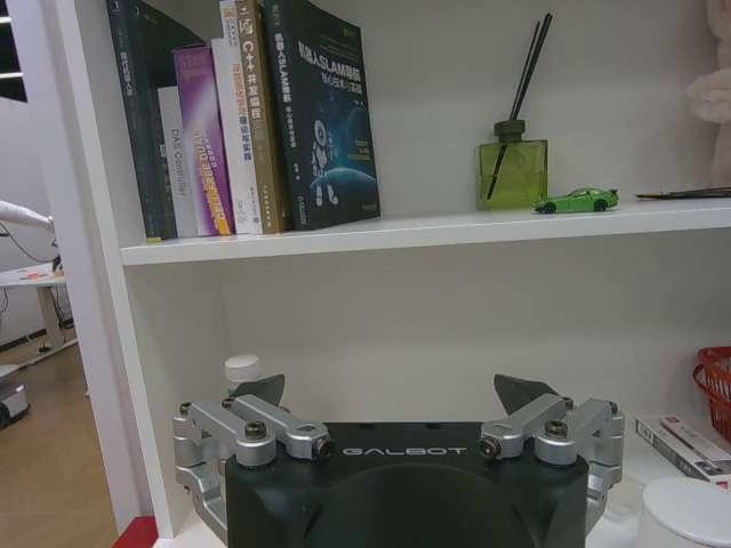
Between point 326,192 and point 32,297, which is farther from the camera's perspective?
point 32,297

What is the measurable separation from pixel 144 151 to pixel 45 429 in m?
2.578

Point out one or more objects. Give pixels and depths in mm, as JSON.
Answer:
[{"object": "green diffuser bottle", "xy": [511, 171], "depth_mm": 608}]

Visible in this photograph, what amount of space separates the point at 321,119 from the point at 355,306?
29.4 centimetres

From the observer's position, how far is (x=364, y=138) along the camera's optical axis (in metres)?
0.613

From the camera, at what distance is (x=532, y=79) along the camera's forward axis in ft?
2.030

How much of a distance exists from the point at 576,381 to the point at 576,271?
0.581 ft

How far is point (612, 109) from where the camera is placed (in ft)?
2.032

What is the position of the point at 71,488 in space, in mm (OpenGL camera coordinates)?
(-1244, -871, -1872)

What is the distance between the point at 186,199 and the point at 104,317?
343mm

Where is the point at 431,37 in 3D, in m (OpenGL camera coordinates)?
(0.086, 0.334, -0.612)

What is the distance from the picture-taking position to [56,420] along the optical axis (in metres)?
2.476

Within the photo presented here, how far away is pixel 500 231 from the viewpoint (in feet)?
1.404

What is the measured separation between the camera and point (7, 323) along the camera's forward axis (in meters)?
3.794

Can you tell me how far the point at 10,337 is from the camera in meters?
3.824

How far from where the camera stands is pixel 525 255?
666 mm

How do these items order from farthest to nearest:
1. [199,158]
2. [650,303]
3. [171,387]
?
[650,303] → [171,387] → [199,158]

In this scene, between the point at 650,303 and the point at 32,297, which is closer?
the point at 650,303
